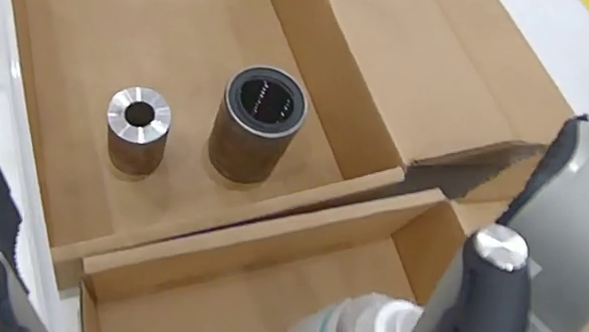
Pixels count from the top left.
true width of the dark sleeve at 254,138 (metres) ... 0.049
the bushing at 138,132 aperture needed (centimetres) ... 3.6
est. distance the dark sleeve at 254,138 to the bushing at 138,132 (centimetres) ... 6.9
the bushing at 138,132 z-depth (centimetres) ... 28.7
